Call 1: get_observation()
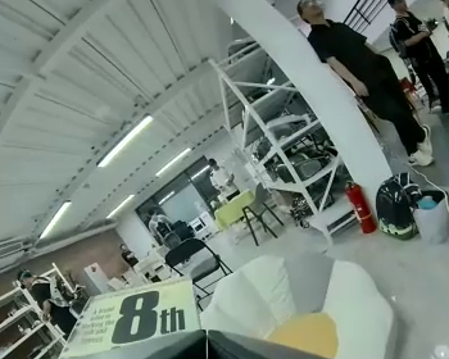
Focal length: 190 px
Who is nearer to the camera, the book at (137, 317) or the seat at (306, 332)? Going with the book.
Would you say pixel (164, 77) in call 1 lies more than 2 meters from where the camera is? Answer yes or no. Yes.
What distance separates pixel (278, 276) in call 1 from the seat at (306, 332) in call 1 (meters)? Just about 0.35 meters.
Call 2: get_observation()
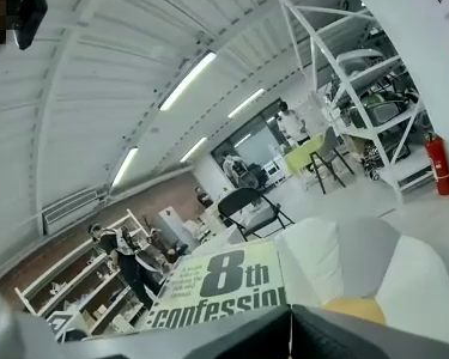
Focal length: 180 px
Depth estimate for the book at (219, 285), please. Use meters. 0.22 meters from the camera.
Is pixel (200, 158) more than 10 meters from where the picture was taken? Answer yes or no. No.
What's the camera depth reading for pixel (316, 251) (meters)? 0.66 meters from the camera.
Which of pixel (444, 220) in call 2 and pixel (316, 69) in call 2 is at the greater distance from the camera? Pixel (316, 69) in call 2 is further.
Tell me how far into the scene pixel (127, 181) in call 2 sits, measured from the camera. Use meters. Somewhere near 5.83 meters.
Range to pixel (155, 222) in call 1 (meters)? 4.89 meters, roughly.
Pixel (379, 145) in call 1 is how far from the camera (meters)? It's about 1.46 meters away.
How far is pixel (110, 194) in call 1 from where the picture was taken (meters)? 5.28 meters from the camera.
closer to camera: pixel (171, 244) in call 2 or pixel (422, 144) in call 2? I'd say pixel (422, 144) in call 2.
